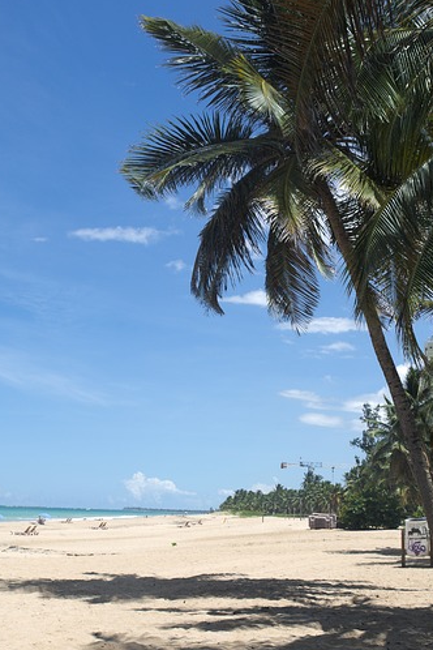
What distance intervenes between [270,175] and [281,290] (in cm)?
278

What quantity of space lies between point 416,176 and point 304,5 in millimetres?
4230

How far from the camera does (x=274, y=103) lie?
1082 cm

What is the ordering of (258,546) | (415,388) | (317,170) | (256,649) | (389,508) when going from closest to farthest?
(256,649)
(317,170)
(258,546)
(415,388)
(389,508)

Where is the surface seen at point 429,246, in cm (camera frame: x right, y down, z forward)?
(229, -84, 752)

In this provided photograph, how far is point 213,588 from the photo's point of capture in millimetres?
12079

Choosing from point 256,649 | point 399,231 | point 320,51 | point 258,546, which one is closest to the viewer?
point 320,51

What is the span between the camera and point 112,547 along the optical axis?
32.7m

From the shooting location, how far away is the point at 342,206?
13420 millimetres

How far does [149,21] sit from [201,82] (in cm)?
145

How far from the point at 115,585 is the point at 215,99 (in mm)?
9363

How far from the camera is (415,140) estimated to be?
8861 mm

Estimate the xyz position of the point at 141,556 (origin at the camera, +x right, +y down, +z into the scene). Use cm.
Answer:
(-245, 757, 2251)

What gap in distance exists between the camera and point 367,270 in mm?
7974

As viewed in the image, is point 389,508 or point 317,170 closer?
point 317,170

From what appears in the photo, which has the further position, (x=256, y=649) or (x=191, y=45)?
(x=191, y=45)

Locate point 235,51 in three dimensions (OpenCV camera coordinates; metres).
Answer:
(0.34, -4.84, 12.64)

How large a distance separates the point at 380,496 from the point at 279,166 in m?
36.6

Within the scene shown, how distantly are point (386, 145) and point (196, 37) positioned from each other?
479cm

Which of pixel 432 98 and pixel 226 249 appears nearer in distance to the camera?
pixel 432 98

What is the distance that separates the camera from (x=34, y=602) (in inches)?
407

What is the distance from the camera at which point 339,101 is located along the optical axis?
5847mm

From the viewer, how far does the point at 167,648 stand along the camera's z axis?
21.5 feet
